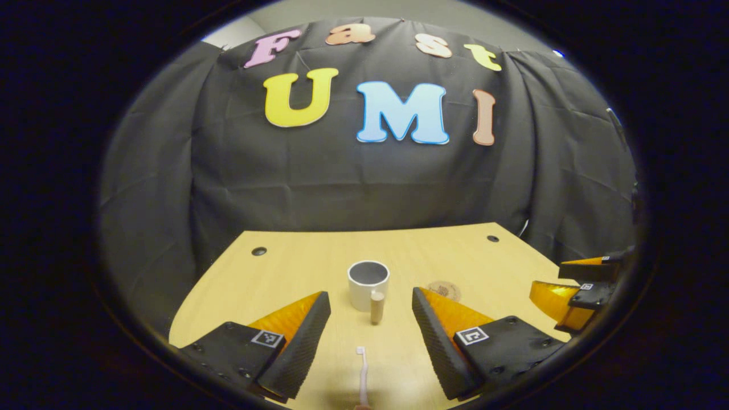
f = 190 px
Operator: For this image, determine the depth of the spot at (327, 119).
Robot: 68.7 centimeters
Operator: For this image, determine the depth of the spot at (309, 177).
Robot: 78.7 centimeters
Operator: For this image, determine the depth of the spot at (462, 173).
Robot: 79.7 centimeters
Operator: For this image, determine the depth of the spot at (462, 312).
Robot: 9.1 centimeters
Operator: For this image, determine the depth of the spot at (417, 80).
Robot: 61.7 centimeters
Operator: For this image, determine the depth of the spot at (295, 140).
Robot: 71.6 centimeters
